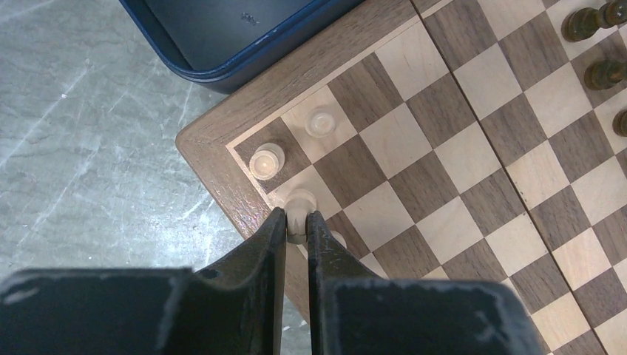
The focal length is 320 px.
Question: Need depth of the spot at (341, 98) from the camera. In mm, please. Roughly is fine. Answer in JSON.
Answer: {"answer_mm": 168}

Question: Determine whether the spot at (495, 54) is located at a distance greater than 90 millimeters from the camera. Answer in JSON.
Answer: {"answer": true}

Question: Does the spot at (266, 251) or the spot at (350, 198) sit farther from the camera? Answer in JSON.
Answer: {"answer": "spot at (350, 198)"}

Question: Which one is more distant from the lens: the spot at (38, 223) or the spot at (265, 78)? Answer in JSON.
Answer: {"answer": "spot at (38, 223)"}

